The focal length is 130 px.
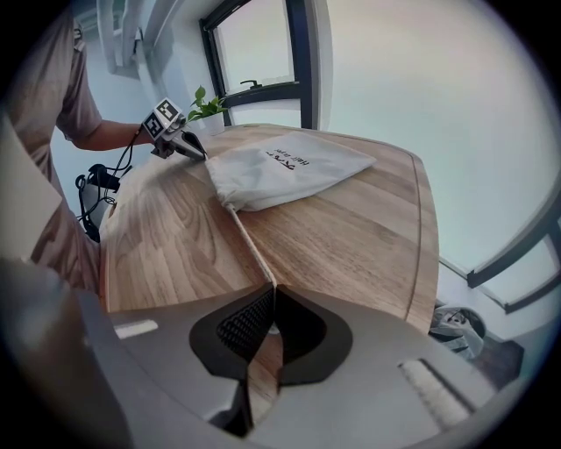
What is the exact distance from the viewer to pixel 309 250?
13.5 centimetres

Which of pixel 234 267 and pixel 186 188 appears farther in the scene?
pixel 186 188

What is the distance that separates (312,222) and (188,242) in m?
0.17

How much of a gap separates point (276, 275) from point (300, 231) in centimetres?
5.6

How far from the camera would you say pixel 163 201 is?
23.5cm

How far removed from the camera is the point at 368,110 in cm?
49.0

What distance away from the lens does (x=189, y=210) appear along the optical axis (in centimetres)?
20.0

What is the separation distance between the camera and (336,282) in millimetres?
111

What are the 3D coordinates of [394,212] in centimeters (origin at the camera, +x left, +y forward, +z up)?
(-16.0, 15.2, 1.2)

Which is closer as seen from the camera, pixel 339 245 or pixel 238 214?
pixel 339 245

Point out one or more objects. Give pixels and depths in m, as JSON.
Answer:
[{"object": "small potted plant", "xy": [206, 109], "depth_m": 0.443}, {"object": "bag", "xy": [285, 174], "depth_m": 0.211}, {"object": "drawstring", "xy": [252, 246], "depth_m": 0.142}]

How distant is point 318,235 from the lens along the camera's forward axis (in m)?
0.15

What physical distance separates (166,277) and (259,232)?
0.13 m

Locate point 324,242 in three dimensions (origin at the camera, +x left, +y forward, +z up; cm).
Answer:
(-4.8, 13.9, -2.3)

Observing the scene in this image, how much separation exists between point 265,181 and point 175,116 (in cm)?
33.4

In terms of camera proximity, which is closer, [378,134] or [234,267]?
[234,267]

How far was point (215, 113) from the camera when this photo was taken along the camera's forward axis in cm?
47.1

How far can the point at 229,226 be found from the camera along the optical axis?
167 millimetres
